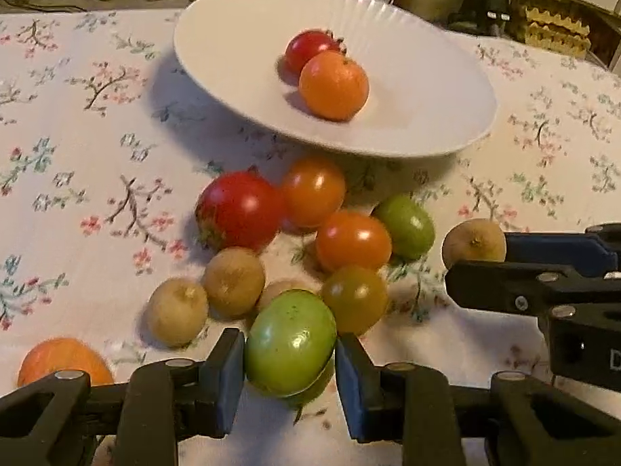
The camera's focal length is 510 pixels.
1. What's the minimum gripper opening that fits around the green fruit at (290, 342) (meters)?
My estimate is 0.024 meters.
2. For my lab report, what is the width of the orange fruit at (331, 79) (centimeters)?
Around 4.2 centimeters across.
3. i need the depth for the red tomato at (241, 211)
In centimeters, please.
Roughly 21.6 centimeters.
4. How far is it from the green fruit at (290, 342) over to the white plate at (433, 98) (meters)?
Roughly 0.238 meters in a straight line.
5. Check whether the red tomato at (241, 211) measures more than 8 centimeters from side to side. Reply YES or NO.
NO.
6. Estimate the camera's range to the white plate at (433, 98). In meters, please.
Roughly 0.323 meters.
